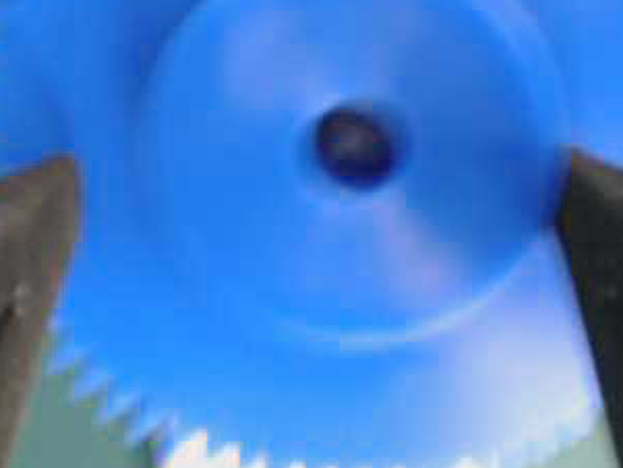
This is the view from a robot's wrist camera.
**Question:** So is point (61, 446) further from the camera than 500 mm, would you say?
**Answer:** No.

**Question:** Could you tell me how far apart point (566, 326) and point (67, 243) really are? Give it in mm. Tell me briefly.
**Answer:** About 62 mm.

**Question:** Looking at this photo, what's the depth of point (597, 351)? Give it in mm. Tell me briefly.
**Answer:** Roughly 146 mm from the viewpoint.

